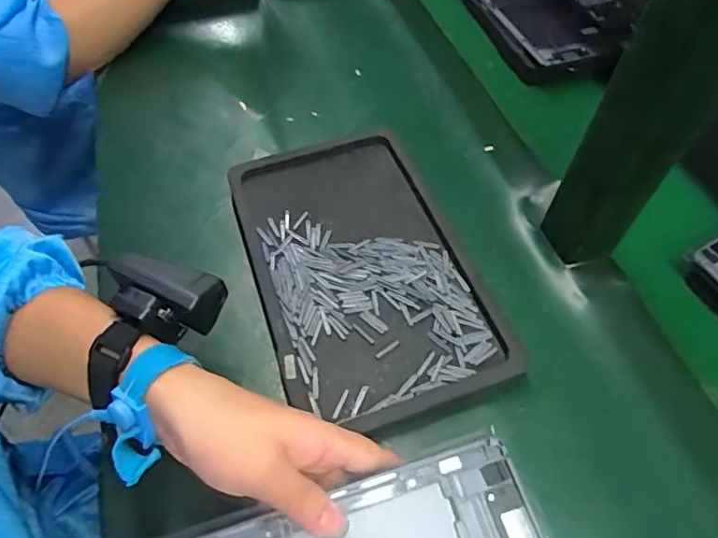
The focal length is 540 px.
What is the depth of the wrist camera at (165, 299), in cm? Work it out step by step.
Edge pixels: (103, 263), (227, 296)
Physical size ≈ 7.8 cm
Size in pixels = √((227 - 103)² + (296 - 263)²) = 128 px
Distance from the camera = focal length · physical size / size in pixels = 540 · 7.8 / 128 = 32.9 cm
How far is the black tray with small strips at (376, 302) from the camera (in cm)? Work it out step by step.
Edge pixels: (321, 146), (421, 418)
Physical size ≈ 22.6 cm
Size in pixels = √((421 - 321)² + (418 - 146)²) = 290 px
Distance from the camera = focal length · physical size / size in pixels = 540 · 22.6 / 290 = 42.1 cm
